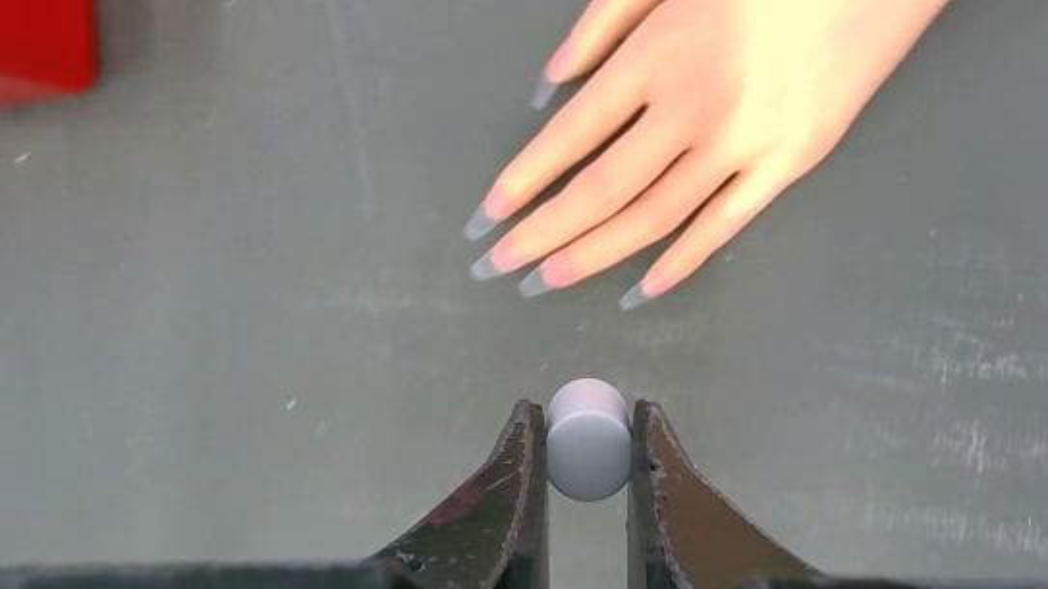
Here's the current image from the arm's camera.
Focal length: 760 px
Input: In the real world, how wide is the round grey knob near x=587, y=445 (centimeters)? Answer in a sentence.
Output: Width-wise, the round grey knob near x=587, y=445 comes in at 1.4 centimeters.
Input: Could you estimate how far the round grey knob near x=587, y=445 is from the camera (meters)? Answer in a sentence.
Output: From where the picture was taken, the round grey knob near x=587, y=445 is about 0.127 meters away.
